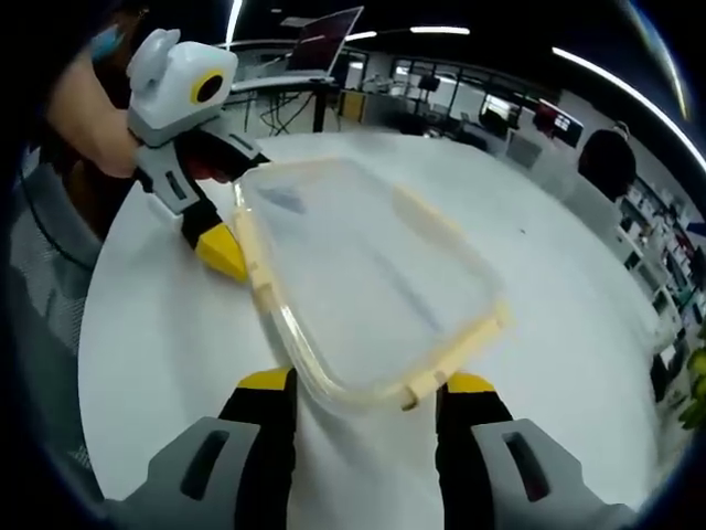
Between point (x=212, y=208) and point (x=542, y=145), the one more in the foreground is point (x=212, y=208).
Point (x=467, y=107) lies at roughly 382.5 centimetres from the camera.
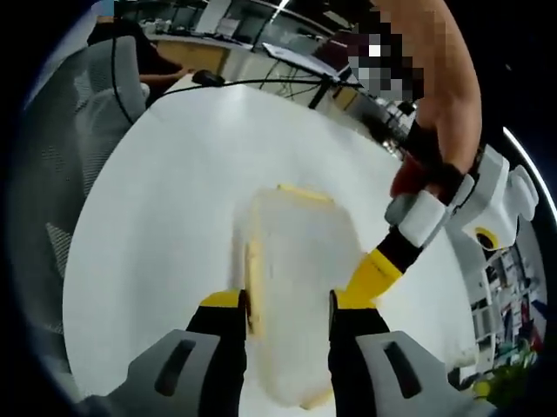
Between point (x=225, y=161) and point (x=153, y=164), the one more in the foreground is point (x=153, y=164).
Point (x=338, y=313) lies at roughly 7.7 centimetres from the camera.
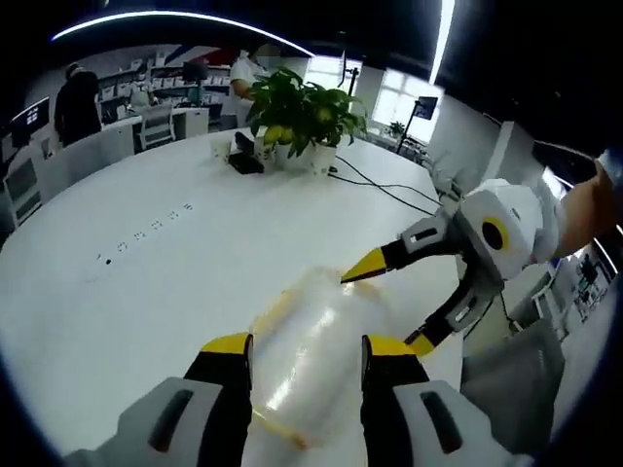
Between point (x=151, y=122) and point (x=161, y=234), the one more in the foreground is point (x=161, y=234).
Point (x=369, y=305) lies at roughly 29.0 centimetres from the camera.
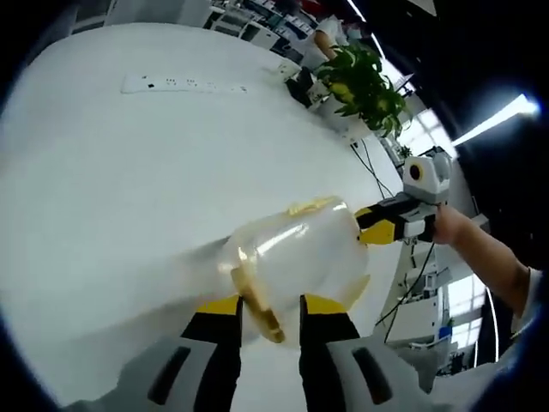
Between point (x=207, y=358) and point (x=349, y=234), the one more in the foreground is point (x=207, y=358).
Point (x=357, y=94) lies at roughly 41.6 centimetres from the camera.
